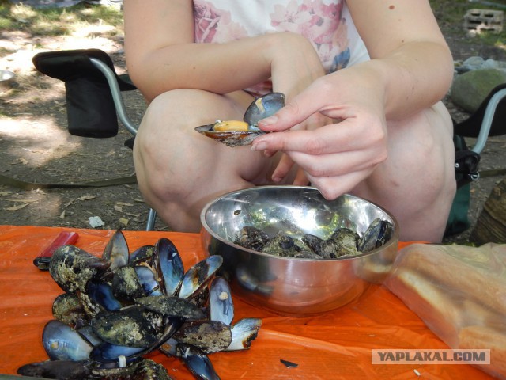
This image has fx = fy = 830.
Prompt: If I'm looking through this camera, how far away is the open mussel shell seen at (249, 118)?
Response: 35.3 inches

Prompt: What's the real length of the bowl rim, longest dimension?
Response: 7.8 inches

